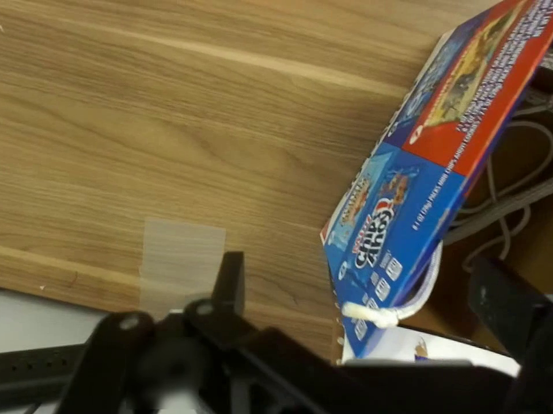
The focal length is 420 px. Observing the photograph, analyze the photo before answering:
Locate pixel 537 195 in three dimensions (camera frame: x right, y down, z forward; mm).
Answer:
(249, -11, 403)

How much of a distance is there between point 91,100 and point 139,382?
0.420 metres

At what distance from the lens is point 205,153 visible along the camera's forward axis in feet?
1.493

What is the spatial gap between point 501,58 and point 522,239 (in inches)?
9.75

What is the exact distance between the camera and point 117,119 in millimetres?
451

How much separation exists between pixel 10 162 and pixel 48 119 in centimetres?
7.0

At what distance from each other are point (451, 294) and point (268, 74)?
30.9 centimetres

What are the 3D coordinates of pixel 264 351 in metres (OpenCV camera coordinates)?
(-0.003, 0.031, 0.090)

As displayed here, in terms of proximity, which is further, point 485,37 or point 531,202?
point 531,202

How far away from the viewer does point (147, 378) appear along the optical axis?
10.3cm

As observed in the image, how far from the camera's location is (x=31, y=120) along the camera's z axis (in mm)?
457

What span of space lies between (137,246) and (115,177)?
8.3 cm

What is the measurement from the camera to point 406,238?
0.245m

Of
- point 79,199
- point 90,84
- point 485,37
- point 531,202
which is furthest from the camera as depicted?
point 79,199

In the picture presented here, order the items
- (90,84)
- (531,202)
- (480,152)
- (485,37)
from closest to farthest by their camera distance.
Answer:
(480,152) < (485,37) < (531,202) < (90,84)

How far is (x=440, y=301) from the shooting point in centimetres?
46.0

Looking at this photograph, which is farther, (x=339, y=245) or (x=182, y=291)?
(x=182, y=291)

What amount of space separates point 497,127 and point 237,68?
0.284 meters

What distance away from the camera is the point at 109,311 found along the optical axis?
0.520m

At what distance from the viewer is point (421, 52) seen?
0.417 metres

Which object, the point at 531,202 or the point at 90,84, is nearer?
the point at 531,202

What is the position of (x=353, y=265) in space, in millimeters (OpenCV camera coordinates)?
(57, 43, 310)

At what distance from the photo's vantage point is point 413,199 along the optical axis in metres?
0.255
